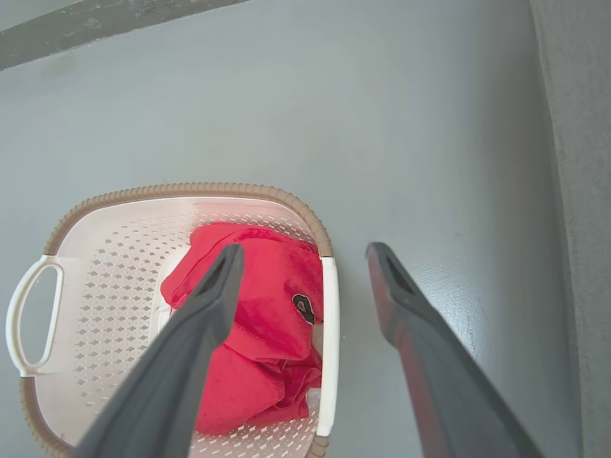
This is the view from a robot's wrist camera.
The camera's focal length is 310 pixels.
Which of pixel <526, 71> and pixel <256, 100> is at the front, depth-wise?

pixel <526, 71>

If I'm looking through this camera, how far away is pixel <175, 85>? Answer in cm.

49.1 cm

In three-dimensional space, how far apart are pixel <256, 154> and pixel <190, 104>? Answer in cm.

15.6 cm

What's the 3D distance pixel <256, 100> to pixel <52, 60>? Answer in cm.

53.1 cm

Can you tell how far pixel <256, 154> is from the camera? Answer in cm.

41.7 cm

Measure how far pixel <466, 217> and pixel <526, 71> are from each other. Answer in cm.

18.1 cm

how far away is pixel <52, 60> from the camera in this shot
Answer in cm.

61.5 cm

